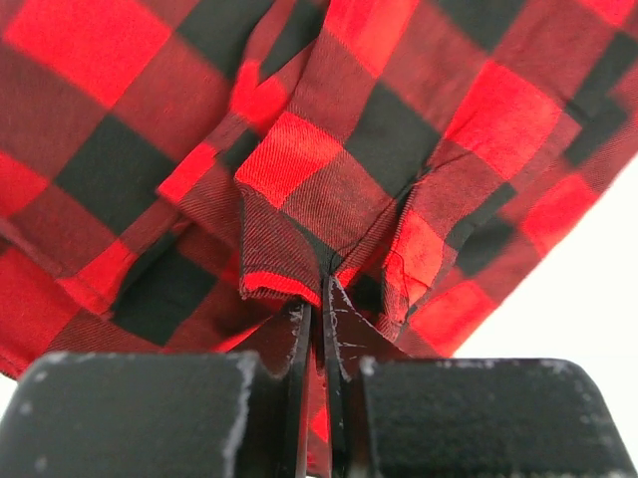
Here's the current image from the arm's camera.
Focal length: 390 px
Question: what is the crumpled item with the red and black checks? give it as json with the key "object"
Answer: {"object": "cloth"}

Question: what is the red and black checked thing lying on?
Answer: it's lying on a plain white surface.

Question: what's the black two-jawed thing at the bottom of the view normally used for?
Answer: gripping and picking things up

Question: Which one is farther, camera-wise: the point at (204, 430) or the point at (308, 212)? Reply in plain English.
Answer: Between the point at (204, 430) and the point at (308, 212), the one lying at greater depth is the point at (308, 212).

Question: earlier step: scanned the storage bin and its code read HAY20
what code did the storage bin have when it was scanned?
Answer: HAY20

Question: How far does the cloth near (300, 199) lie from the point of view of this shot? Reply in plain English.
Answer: From the viewpoint of this photo, the cloth near (300, 199) is 5.9 in away.

